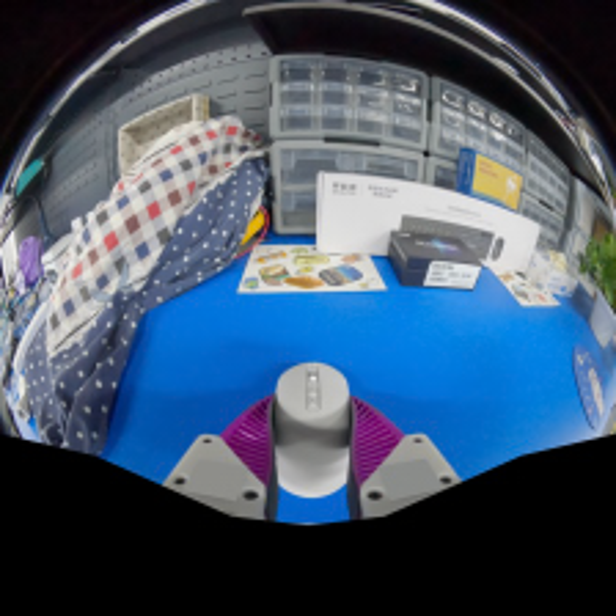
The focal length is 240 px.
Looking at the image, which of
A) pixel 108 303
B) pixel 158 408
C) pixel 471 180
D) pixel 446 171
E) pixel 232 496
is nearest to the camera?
pixel 232 496

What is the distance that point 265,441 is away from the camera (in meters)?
0.10

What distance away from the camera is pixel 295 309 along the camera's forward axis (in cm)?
29.9

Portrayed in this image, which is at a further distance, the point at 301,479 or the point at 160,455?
the point at 160,455

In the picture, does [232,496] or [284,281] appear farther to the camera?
[284,281]

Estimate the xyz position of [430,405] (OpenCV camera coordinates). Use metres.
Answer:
(0.115, 0.093, 0.193)

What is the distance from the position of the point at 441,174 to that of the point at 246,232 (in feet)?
1.25

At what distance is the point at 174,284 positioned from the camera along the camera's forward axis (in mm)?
305

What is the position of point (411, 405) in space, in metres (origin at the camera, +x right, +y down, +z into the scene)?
(0.095, 0.091, 0.195)

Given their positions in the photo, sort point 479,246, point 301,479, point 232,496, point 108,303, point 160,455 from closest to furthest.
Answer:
point 232,496
point 301,479
point 160,455
point 108,303
point 479,246

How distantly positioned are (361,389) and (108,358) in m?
0.27

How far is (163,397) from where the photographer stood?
19.5 cm

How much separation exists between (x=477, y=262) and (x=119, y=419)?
52.0cm

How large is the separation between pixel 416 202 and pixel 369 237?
0.10m

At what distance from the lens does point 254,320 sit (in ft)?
0.93

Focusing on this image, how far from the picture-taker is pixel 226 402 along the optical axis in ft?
0.65

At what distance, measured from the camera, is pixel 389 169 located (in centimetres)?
36.3

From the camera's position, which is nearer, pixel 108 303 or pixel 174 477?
pixel 174 477

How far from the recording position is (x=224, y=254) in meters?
0.34

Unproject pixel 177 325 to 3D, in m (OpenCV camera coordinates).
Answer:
(-0.167, 0.024, 0.274)

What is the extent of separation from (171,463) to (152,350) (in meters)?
0.14

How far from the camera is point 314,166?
1.211 ft

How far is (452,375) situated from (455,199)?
11.81 inches
